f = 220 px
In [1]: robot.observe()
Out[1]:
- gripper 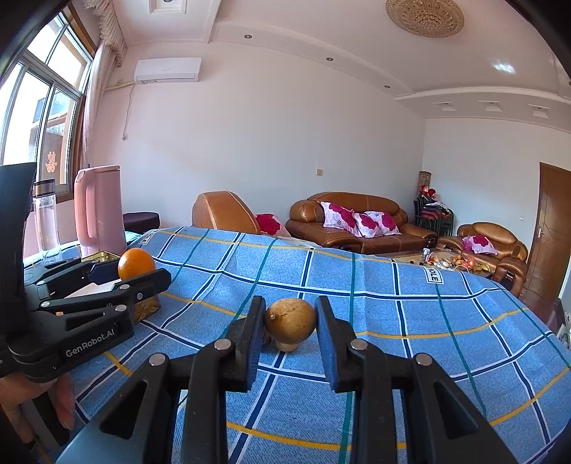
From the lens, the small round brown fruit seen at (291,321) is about 0.1 m away.
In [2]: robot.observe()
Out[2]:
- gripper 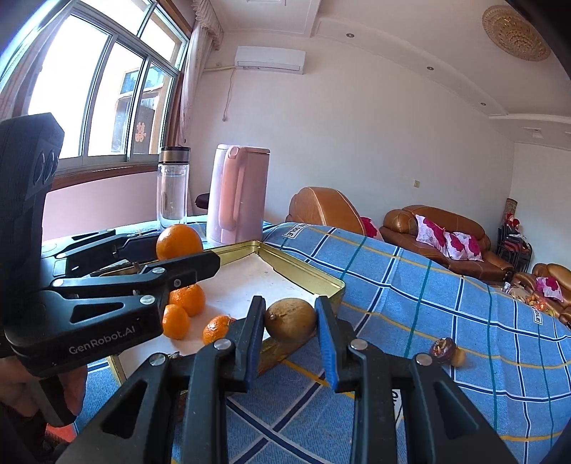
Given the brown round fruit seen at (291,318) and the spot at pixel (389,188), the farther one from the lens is the spot at pixel (389,188).
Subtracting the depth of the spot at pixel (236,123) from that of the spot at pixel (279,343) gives -2.0 m.
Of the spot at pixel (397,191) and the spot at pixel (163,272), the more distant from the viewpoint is the spot at pixel (397,191).
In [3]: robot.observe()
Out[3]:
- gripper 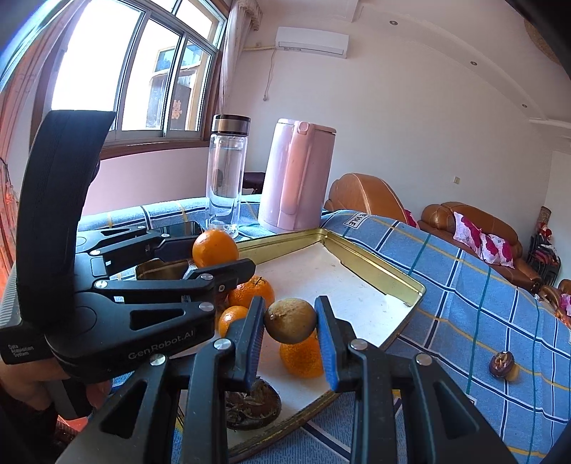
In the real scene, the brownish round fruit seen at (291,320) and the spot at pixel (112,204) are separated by 1.5 m, point to point.
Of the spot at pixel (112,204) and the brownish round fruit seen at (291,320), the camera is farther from the spot at pixel (112,204).
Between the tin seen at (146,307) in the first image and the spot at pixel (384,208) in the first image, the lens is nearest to the tin seen at (146,307) in the first image.
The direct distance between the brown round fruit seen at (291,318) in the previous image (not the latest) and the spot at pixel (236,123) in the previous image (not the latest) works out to 2.6 m.
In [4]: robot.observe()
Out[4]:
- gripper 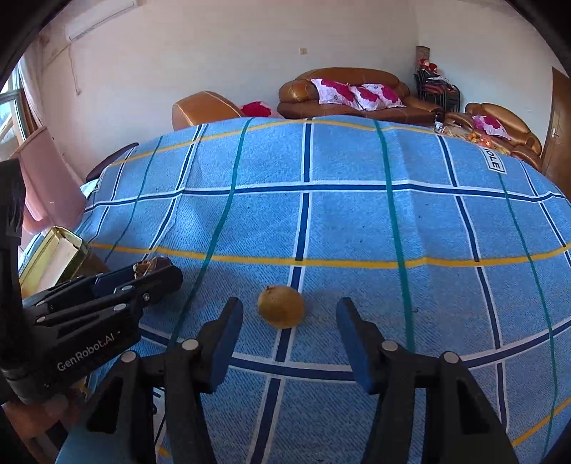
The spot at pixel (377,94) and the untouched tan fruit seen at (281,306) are 2.8 m apart.
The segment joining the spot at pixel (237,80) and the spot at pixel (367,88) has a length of 1.5 m.
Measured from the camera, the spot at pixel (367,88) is 2.0 m away.
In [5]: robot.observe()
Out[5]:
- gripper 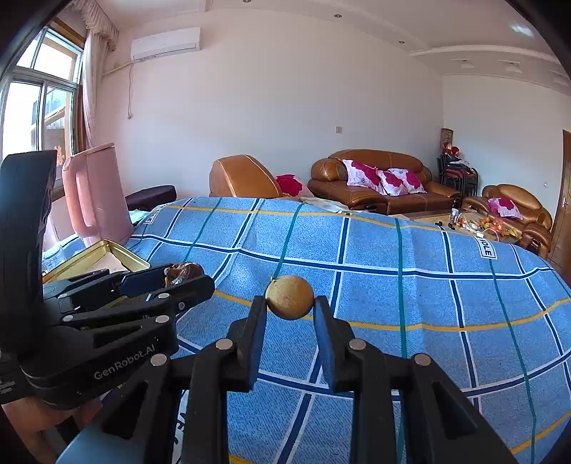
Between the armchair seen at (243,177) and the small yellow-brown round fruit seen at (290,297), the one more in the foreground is the small yellow-brown round fruit.
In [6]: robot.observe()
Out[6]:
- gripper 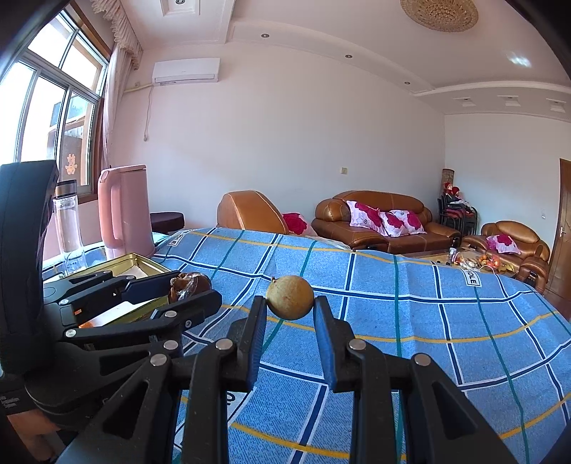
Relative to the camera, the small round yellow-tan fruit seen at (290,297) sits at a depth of 0.1 m.
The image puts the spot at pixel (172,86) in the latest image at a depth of 1.8 m.
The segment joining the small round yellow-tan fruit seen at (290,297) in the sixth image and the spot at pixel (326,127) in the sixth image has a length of 2.9 m.
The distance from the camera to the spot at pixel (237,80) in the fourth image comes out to 1.8 m.
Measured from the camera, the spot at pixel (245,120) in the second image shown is 2.2 m away.
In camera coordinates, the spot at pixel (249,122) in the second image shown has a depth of 2.2 m.
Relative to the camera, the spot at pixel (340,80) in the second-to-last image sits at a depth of 2.2 m.
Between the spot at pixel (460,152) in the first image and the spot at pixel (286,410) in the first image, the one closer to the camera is the spot at pixel (286,410) in the first image.
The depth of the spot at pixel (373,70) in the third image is 1.8 m.
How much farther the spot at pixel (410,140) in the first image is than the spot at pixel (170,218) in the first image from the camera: 1.1 m.
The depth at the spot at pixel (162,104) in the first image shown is 1.8 m.
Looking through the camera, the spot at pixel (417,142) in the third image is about 2.0 m away.
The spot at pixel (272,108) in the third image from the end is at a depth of 2.2 m.
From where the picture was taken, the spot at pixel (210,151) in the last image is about 2.2 m away.
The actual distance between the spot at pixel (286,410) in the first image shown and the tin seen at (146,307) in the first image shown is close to 0.2 m.
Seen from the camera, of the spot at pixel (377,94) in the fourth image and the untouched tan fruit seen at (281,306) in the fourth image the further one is the spot at pixel (377,94) in the fourth image.
